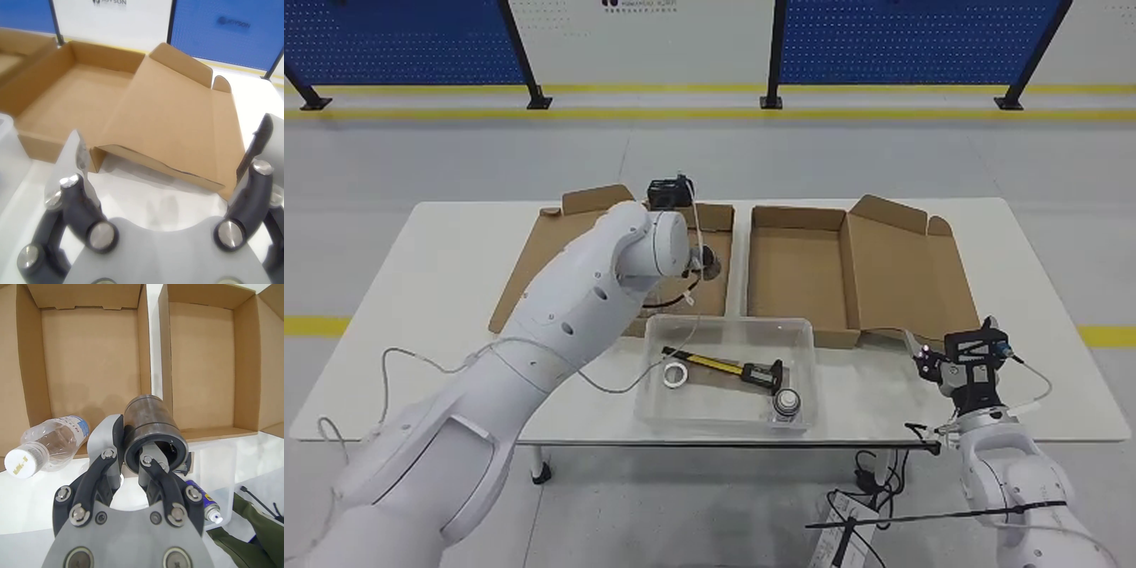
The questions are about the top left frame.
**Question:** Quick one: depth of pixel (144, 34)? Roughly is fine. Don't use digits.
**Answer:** Two hundred nine centimetres.

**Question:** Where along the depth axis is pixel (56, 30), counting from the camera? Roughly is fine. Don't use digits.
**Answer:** Two hundred thirty-three centimetres.

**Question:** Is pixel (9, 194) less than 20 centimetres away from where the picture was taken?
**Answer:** No.

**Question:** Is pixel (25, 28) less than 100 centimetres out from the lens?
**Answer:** No.

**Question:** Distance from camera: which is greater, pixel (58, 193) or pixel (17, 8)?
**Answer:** Pixel (17, 8).

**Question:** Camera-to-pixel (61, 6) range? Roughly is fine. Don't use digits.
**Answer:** Two hundred seven centimetres.

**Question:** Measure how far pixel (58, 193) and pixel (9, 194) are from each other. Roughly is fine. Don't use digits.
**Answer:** Twenty-four centimetres.

